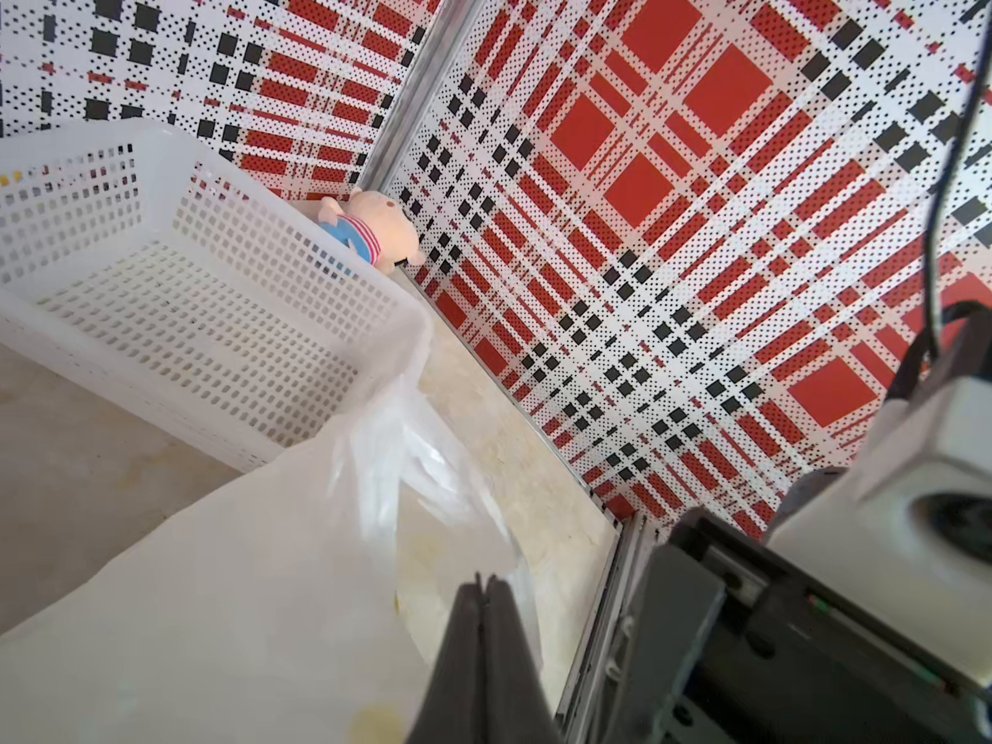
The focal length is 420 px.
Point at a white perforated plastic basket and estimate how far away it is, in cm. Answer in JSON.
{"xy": [108, 249], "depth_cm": 41.5}
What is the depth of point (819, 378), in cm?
55.4
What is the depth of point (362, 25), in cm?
55.7
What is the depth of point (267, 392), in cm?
43.6
